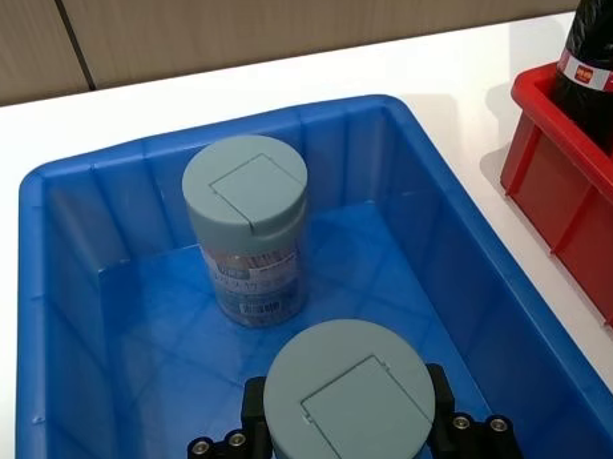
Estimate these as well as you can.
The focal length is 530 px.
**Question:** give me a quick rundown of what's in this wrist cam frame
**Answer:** A blue plastic bin sits on a white surface with a clear container with a grey-green lid standing inside it. A second container with a matching lid is at the bottom of the frame, between the black gripper fingers. Part of a red bin holding something black shows at the right edge.

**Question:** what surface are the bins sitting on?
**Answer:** a white tabletop

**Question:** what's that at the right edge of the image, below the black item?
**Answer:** a red plastic bin

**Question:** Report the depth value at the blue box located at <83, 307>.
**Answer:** 22.4 cm

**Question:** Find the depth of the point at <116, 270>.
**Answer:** 26.9 cm

